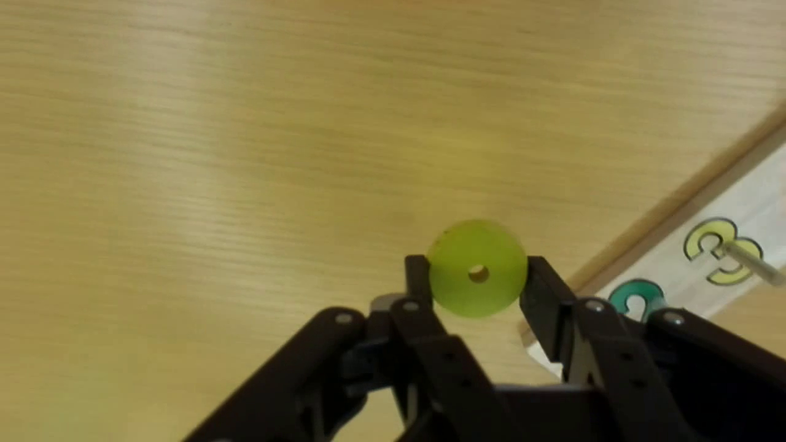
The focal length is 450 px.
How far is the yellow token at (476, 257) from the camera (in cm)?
16.1
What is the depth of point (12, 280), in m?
0.258
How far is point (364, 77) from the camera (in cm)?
20.3
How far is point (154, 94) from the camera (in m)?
0.211
